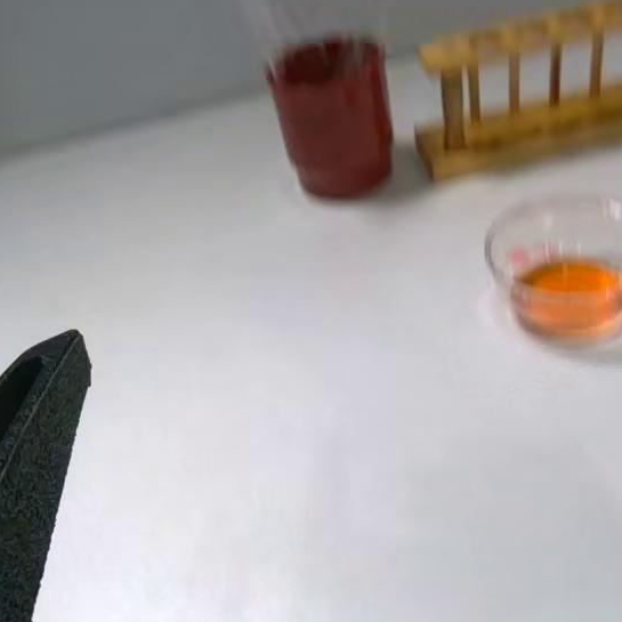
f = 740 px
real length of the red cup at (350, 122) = 4.3 inches.
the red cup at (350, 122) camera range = 19.0 inches.
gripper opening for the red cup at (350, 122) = 2.9 inches.
